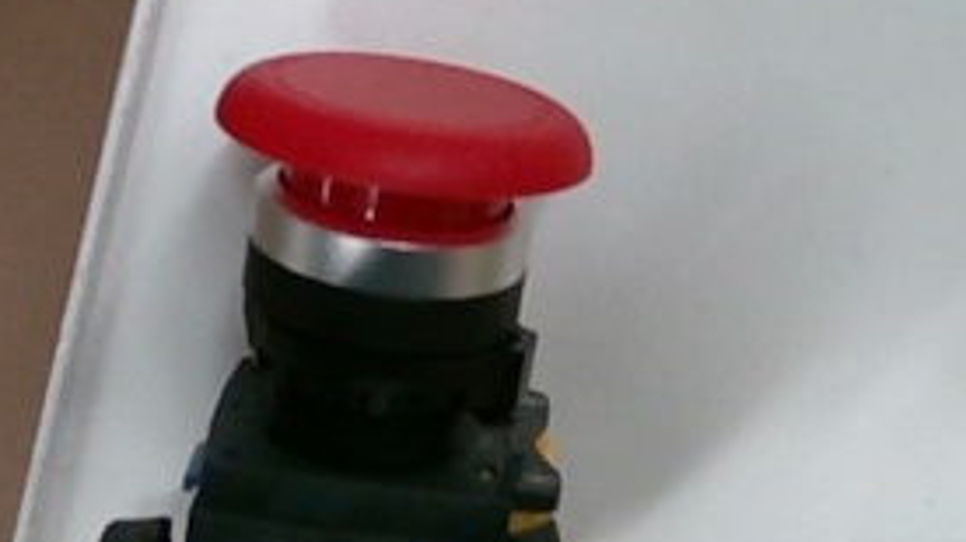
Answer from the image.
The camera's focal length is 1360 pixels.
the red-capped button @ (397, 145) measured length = 36 millimetres
